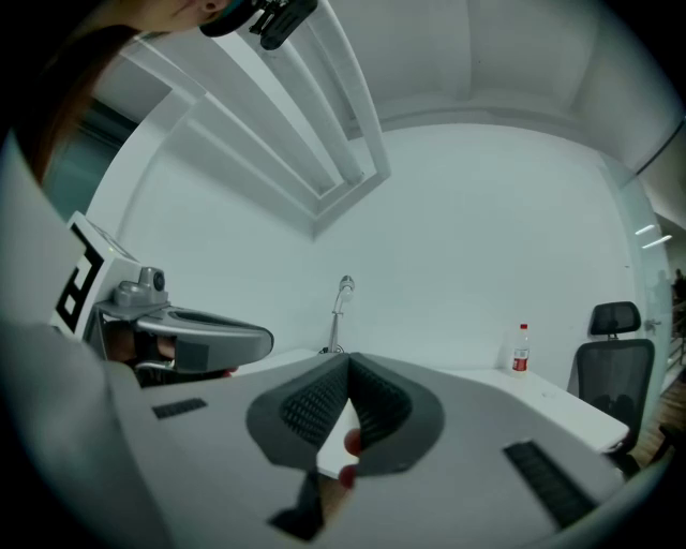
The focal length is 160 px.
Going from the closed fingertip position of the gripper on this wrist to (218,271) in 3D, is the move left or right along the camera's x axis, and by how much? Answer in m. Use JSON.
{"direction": "left", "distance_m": 0.479}

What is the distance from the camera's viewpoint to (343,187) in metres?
1.07

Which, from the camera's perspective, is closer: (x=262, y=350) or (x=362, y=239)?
(x=262, y=350)

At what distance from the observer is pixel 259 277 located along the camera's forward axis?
0.70 metres

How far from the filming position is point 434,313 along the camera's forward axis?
0.69 metres

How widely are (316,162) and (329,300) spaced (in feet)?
2.88

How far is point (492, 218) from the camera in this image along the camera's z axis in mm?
644

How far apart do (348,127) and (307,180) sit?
86.5 centimetres

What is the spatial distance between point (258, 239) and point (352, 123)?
4.872 feet

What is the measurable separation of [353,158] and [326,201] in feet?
1.16

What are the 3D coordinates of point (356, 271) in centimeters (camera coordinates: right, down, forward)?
(6.2, -0.2, 90.0)

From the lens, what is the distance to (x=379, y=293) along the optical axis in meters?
0.82

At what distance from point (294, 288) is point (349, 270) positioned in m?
0.34

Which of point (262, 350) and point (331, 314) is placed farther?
point (331, 314)

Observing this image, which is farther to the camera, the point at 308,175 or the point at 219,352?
the point at 308,175

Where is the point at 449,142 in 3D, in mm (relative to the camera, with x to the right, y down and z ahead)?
(710, -887, 808)

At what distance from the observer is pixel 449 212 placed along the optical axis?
747 mm

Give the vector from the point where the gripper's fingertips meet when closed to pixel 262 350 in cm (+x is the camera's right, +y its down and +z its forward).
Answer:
(-6.1, 1.0, 0.9)

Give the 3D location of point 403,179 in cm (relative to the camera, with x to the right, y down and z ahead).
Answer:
(36.2, -57.7, 89.5)

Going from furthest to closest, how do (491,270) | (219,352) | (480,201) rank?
(480,201) > (491,270) > (219,352)

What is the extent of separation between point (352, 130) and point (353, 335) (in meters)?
1.69

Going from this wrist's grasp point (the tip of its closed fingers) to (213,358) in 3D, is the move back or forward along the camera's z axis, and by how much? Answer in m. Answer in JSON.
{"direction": "back", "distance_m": 0.023}

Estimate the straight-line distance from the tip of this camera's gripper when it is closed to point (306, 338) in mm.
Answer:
944

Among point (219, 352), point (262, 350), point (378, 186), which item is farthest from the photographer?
point (378, 186)

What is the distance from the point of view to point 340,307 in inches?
28.70

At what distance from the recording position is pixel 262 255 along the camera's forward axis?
716mm

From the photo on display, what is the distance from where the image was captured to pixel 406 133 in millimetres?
957
